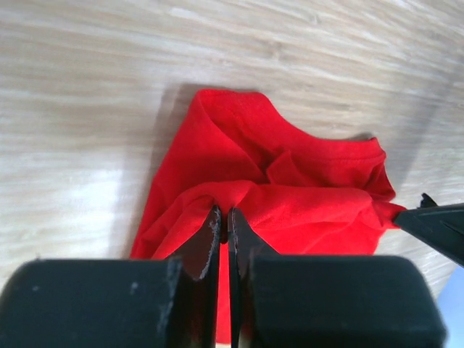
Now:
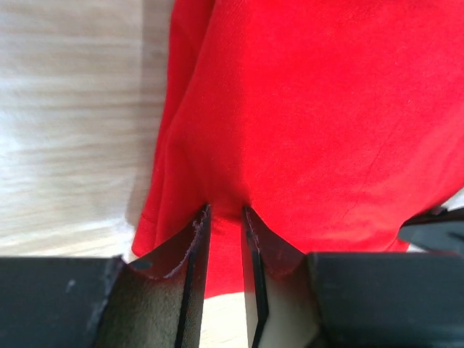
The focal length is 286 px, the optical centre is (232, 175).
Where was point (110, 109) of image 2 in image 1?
[133, 227]
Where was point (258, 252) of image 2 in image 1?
on the gripper
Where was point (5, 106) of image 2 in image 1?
[81, 230]
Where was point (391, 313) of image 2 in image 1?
on the gripper
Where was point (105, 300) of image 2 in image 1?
on the gripper
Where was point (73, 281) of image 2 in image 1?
on the gripper
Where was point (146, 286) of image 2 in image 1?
on the gripper
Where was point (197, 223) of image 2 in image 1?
on the gripper
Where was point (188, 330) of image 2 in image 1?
on the gripper
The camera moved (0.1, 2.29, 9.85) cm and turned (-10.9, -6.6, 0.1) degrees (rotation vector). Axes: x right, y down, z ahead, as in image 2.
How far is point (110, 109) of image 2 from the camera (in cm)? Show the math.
Same point in image 1: (133, 227)
Lens distortion: small
With the camera's turn undone = (133, 227) rotated by (10.9, 6.6, -0.1) degrees = (170, 171)
Disparity in y = 171 - 109 = 62 px
Pixels from centre = 171 - 175 = -4 px
Depth = (focal length × move down - pixels from centre × move ahead) / disparity = (286 × 2.29 - (-4) × 9.85) / 62 = (654.94 - (-39.4)) / 62 = 694.34 / 62 = 11.2 cm
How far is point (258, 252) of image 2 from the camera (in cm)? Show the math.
Same point in image 1: it moves with the camera, so can't triangulate
Depth ≈ 8.5 cm
